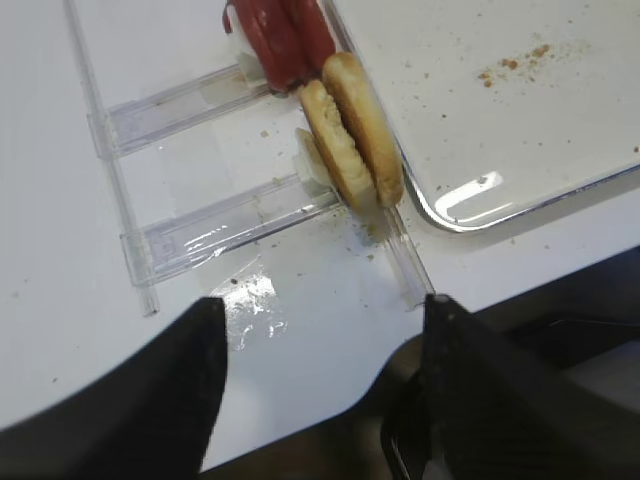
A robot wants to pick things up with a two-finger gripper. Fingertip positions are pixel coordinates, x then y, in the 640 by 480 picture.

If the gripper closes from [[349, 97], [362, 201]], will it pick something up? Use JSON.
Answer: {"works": false, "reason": "finger_hits_object"}

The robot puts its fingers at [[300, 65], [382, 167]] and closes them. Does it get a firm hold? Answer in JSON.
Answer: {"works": false, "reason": "finger_hits_object"}

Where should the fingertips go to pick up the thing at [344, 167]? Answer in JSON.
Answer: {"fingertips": [[301, 152], [395, 114]]}

